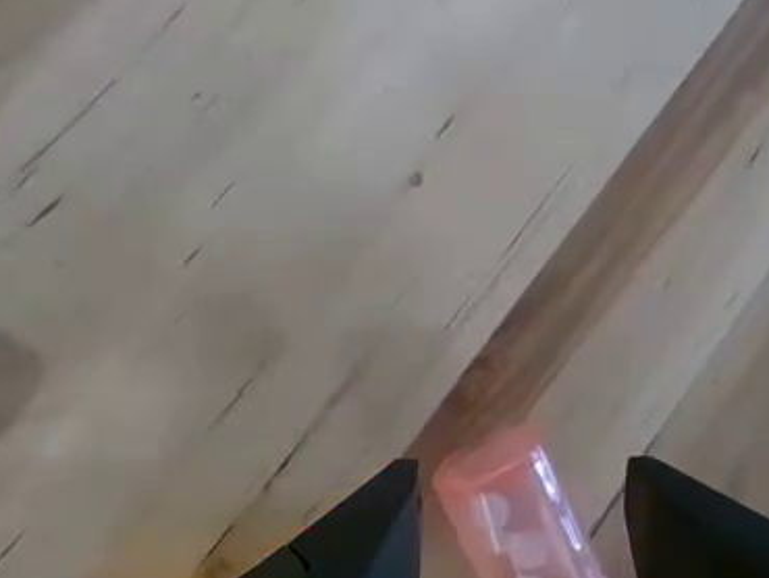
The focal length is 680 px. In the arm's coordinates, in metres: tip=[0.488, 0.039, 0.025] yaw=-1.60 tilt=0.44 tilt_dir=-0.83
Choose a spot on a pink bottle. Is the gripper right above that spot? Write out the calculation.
Pink bottle: pixel (537, 576)
Going straight down, the gripper lands at: (496, 462)
Gap right in the picture ≈ 0.009 m
Gap up in the picture ≈ -0.023 m
Picture right, in the arm's axes = (cos(yaw), sin(yaw)) = (cos(-1.60), sin(-1.60)) = (-0.029, -1.000)
Picture up, in the arm's axes = (-sin(yaw), cos(yaw)) = (1.000, -0.029)
Move = gap right × picture right + gap up × picture up = 0.009 × (-0.029, -1.000) + (-0.023) × (1.000, -0.029) = (-0.023, -0.008) m
Goal = tip + move = (0.488, 0.039) + (-0.023, -0.008) = (0.465, 0.031) m
Distance to move = √((-0.023)² + (-0.008)²) = 0.024 m
Lined up (within 0.02 m)? 0.024 ≥ 0.02, so no
